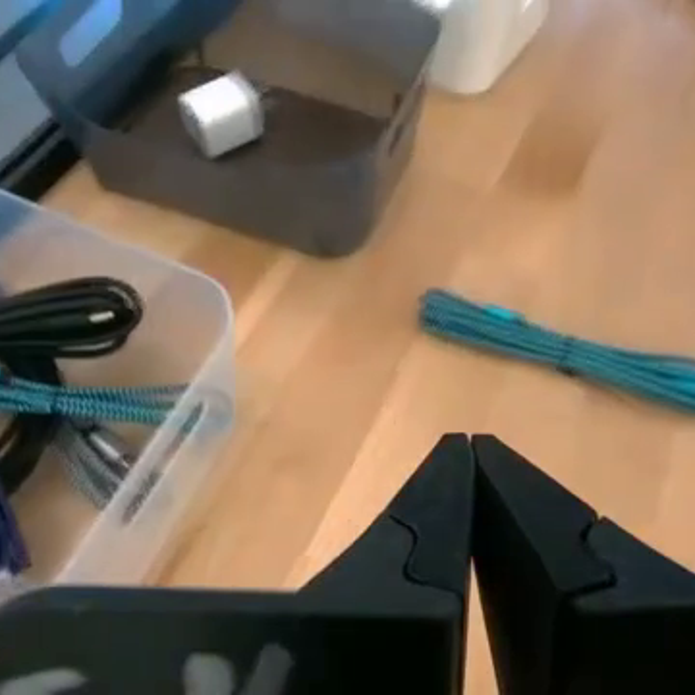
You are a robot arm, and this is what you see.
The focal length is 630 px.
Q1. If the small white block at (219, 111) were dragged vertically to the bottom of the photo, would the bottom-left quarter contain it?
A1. Yes.

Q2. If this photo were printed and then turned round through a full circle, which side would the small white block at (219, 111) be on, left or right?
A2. Left.

